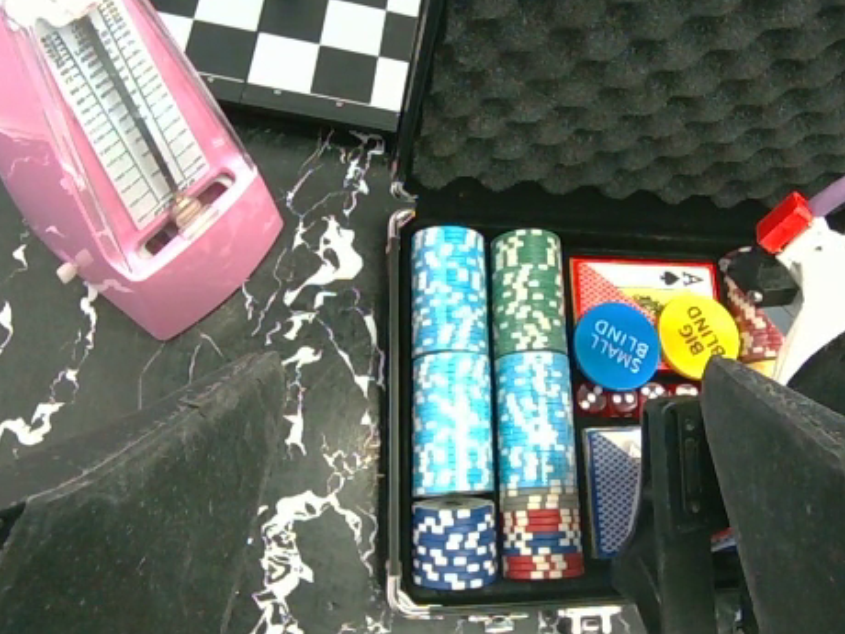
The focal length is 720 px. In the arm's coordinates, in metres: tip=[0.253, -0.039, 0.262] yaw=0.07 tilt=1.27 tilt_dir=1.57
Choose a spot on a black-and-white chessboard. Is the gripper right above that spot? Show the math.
Black-and-white chessboard: pixel (320, 50)
Where the gripper would land: (384, 490)
Offset right in the picture: about -0.056 m
Offset up in the picture: about 0.254 m
Picture right, in the arm's axes = (cos(yaw), sin(yaw)) = (cos(0.07), sin(0.07)) = (0.998, 0.070)
Picture up, in the arm's axes = (-sin(yaw), cos(yaw)) = (-0.070, 0.998)
Move = offset right * picture right + offset up * picture up = -0.056 * (0.998, 0.070) + 0.254 * (-0.070, 0.998) = (-0.074, 0.250) m
New position = tip + move = (0.253, -0.039) + (-0.074, 0.250) = (0.179, 0.211) m
Distance to move = sqrt((-0.074)^2 + 0.250^2) = 0.261 m
Lined up (within 0.02 m)? 0.261 >= 0.02, so no
